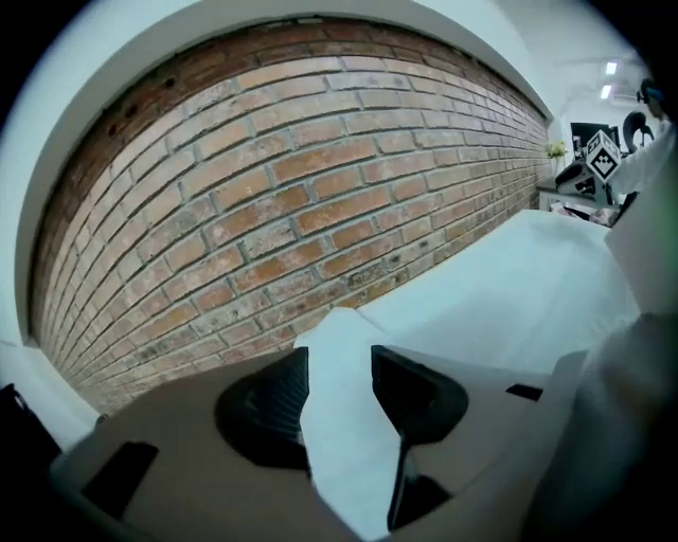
The distance from the camera to point (232, 307) is 33.9 centimeters.
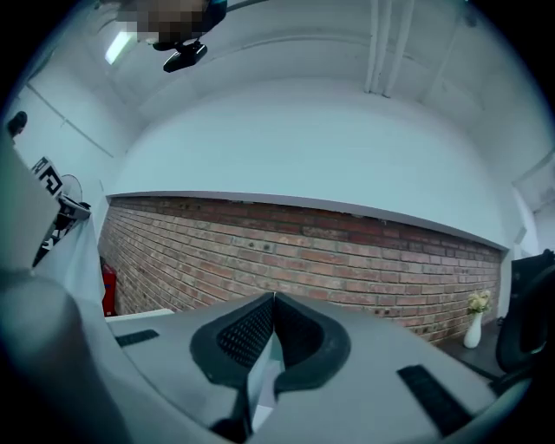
The distance from the camera to point (318, 129) is 65.9 centimeters.
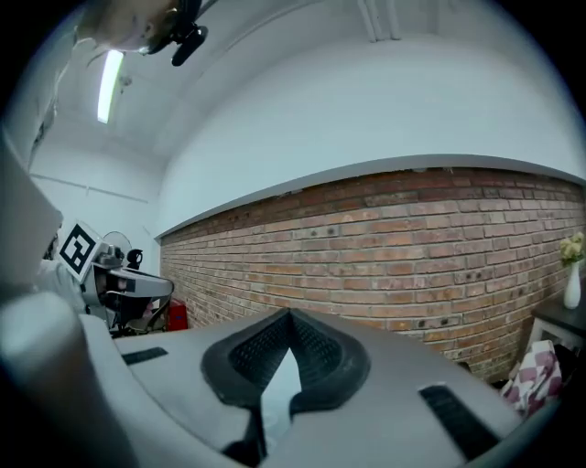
The distance from the camera to point (239, 302) is 85.2 centimeters.
